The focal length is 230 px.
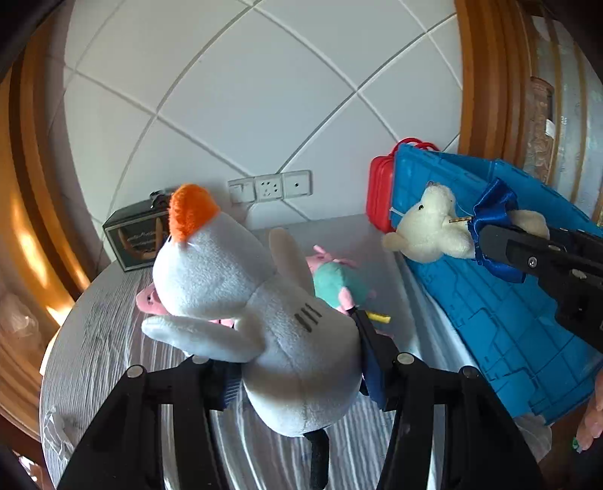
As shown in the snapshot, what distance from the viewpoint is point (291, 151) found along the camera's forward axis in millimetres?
638

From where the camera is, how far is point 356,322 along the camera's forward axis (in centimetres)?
10.3

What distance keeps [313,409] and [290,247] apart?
3.10 inches

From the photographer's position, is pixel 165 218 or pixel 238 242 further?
pixel 165 218

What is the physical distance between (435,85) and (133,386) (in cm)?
99.4

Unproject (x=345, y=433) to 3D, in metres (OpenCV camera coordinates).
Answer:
(0.067, 0.269, 0.269)

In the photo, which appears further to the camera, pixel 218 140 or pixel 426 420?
pixel 218 140

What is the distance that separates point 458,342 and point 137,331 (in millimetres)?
695

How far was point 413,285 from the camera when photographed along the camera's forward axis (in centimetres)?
50.6

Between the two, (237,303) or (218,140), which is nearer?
(237,303)

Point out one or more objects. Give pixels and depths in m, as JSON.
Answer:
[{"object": "socket panel", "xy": [271, 187], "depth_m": 0.686}, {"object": "white wall", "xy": [264, 94], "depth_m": 0.522}]

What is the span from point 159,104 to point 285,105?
365 mm

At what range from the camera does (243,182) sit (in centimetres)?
65.4

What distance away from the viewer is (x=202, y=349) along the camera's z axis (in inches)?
2.82

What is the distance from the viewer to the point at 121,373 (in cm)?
32.8

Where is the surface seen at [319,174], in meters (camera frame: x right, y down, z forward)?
(0.060, -0.255, 0.698)

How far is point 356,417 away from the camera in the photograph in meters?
0.290

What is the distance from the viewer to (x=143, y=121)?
46.5cm
